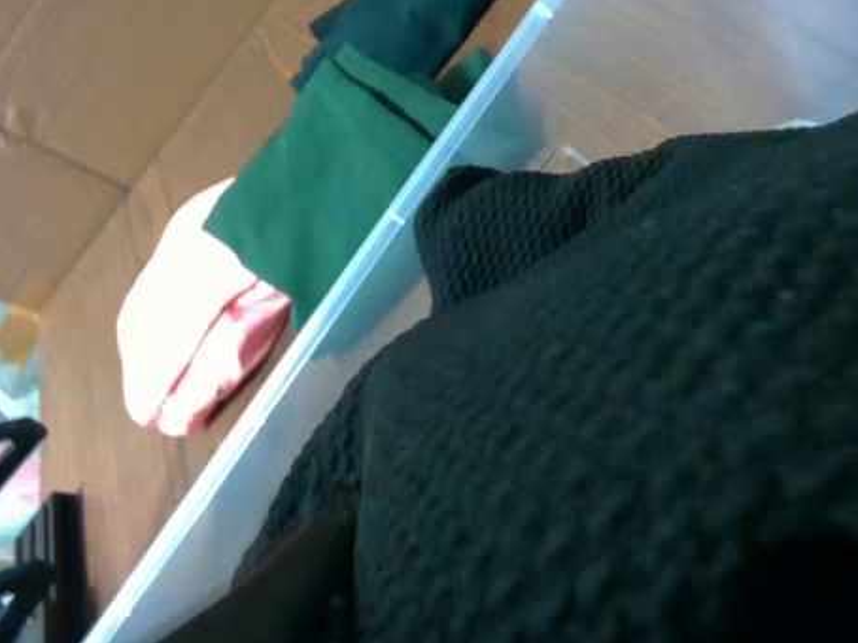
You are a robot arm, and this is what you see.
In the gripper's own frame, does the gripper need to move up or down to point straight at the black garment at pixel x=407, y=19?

Up

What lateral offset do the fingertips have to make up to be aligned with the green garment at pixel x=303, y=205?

Left 12.1 centimeters

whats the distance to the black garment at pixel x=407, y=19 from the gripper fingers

42.5 centimeters

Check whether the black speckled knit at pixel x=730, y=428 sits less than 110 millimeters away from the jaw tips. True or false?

True

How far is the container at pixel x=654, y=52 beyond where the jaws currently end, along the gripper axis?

29.3 centimeters

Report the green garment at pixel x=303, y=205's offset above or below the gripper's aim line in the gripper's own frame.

Down 2.6 centimeters

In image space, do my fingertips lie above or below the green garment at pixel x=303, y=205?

Below

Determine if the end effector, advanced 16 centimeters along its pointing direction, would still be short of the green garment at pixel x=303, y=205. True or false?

True

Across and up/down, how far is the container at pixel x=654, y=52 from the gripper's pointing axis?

Right 8.1 centimeters, up 5.8 centimeters

